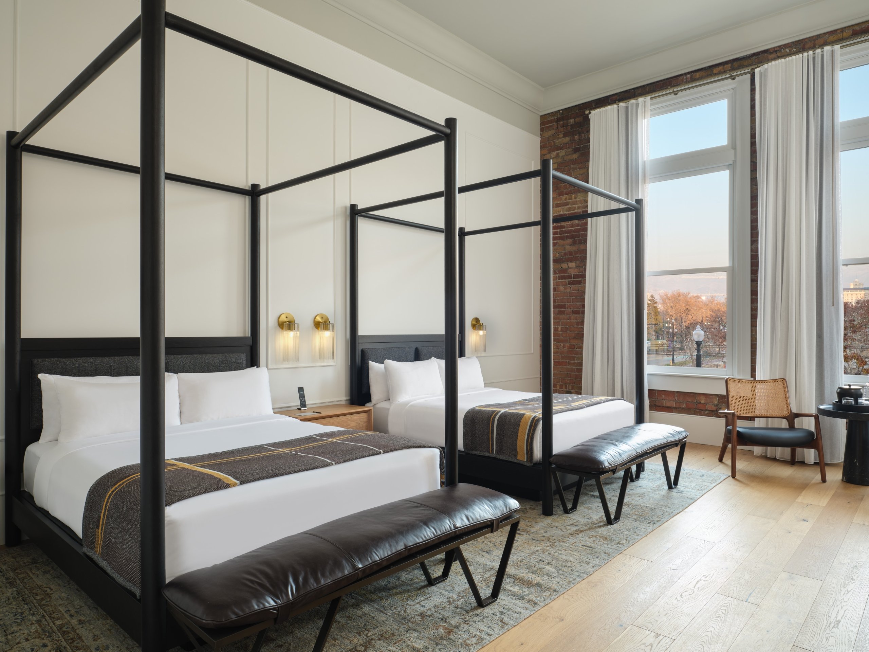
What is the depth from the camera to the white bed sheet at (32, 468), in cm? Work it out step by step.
Opposite edges: (56, 440), (31, 494)
Physical size parallel to the image plane ≈ 30.8 cm
Size in pixels = √((56 - 31)² + (494 - 440)²) = 60 px
Focal length ≈ 570 px
Depth = focal length × physical size / size in pixels = 570 × 30.8 / 60 = 292.6 cm
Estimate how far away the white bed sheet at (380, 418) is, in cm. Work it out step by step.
Opposite edges: (385, 400), (385, 433)
Physical size parallel to the image plane ≈ 26.8 cm
Size in pixels = 433 - 400 = 33 px
Depth = focal length × physical size / size in pixels = 570 × 26.8 / 33 = 462.9 cm
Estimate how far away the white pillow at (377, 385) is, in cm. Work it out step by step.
Opposite edges: (371, 360), (376, 403)
Physical size parallel to the image plane ≈ 36.2 cm
Size in pixels = √((376 - 371)² + (403 - 360)²) = 43 px
Depth = focal length × physical size / size in pixels = 570 × 36.2 / 43 = 479.9 cm
